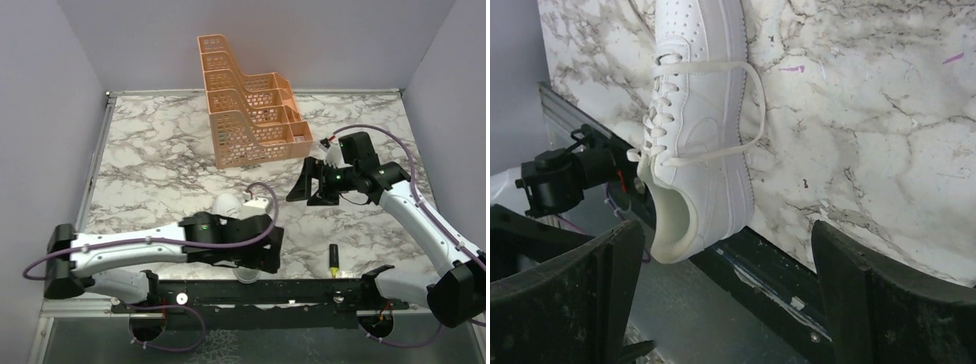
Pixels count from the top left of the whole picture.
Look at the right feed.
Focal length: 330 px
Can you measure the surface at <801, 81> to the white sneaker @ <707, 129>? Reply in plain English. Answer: About 9.3 cm, straight-line.
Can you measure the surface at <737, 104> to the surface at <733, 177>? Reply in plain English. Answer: About 7.5 cm, straight-line.
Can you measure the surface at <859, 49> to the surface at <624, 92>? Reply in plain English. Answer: About 35.2 cm, straight-line.
